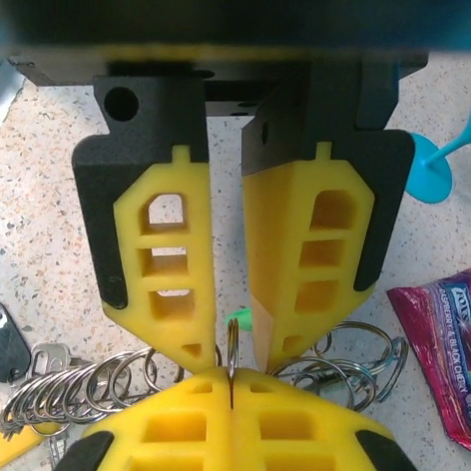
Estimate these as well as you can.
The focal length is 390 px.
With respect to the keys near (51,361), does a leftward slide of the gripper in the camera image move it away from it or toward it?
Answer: Toward it
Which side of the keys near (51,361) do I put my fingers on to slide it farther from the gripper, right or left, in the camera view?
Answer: Right
